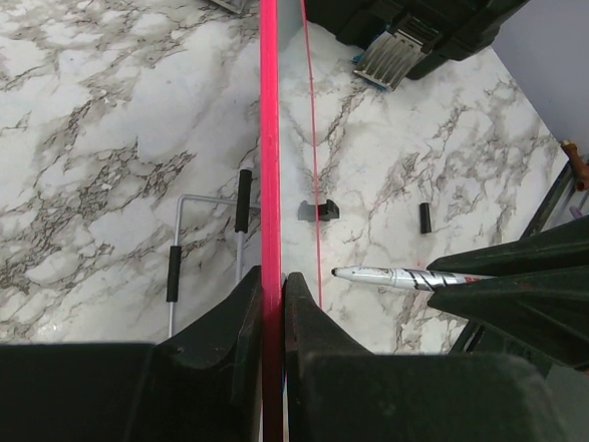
I want to know how far the point at (149, 183) is from the point at (311, 79).
1. 126 millimeters 2. 243 millimeters
2.
Determine the distance from the point at (200, 275) to the point at (363, 249).
1. 69 millimeters 2. 98 millimeters 3. 197 millimeters 4. 139 millimeters
3.
What's the distance to the point at (149, 183) from the camera position?
1. 262 millimeters 2. 183 millimeters 3. 376 millimeters 4. 127 millimeters
3.
camera to the point at (121, 202) distance pls
1. 241 millimeters 2. 362 millimeters
2.
For this image, is the point at (267, 273) less than 200 millimeters away from the camera?
1. Yes 2. No
1.
